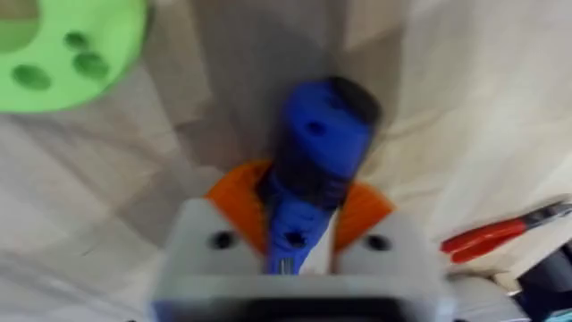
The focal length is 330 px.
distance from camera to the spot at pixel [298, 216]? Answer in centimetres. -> 17 cm.
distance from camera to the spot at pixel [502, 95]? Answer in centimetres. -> 18 cm.
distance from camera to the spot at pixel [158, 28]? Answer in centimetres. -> 12 cm.
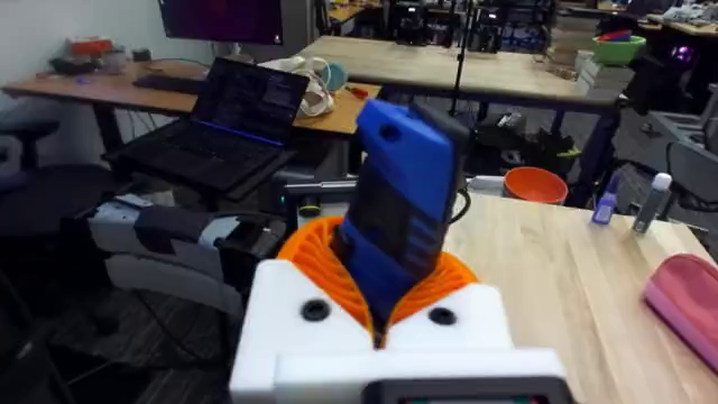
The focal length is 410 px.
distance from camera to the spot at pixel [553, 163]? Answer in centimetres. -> 248 cm.
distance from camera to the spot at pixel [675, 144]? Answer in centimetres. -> 179 cm.
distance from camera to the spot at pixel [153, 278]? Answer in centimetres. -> 53 cm.
